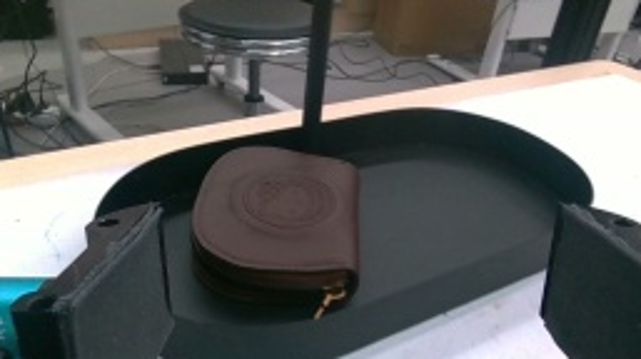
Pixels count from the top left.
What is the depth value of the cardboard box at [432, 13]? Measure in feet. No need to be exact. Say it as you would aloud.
eight feet
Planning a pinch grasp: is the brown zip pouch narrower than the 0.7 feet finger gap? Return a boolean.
true
